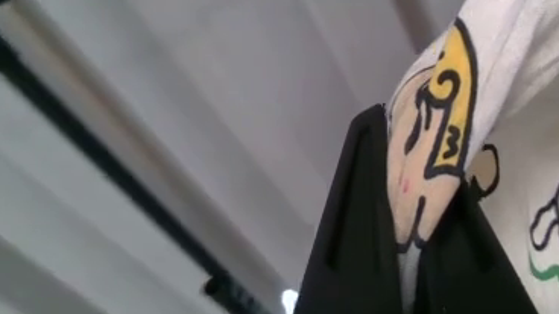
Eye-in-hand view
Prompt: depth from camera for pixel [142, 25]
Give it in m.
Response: Estimated at 0.796 m.

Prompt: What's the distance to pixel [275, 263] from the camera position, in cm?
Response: Estimated at 117.6 cm.

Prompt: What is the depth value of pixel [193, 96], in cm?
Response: That's 91.3 cm.

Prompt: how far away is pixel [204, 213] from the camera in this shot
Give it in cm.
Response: It's 106.0 cm away.

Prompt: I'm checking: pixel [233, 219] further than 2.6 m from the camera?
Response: Nope.

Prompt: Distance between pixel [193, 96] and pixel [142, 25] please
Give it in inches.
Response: Approximately 6.5 in.

